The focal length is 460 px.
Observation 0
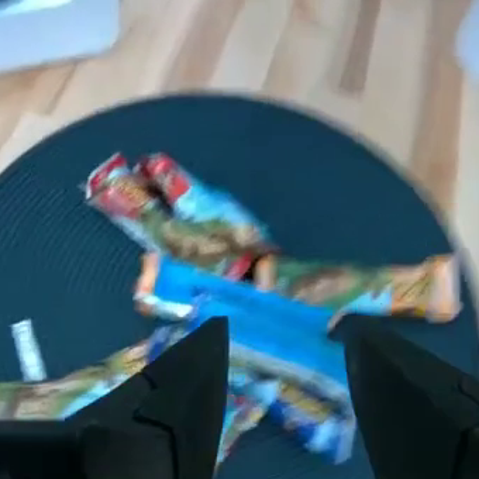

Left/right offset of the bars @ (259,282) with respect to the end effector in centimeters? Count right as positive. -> -0.3
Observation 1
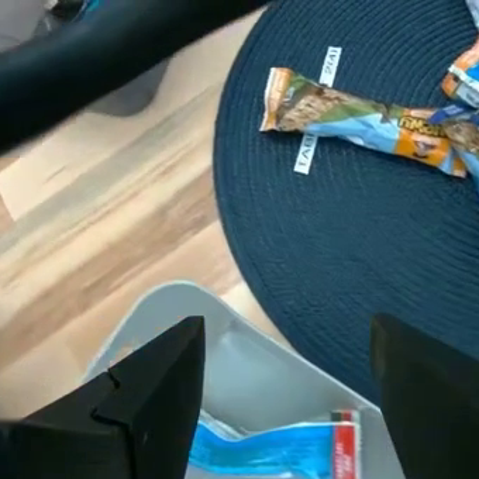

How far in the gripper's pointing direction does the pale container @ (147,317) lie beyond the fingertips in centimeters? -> 9.2
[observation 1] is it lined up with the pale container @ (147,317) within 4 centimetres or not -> No.
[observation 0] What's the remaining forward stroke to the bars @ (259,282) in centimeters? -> 18.8
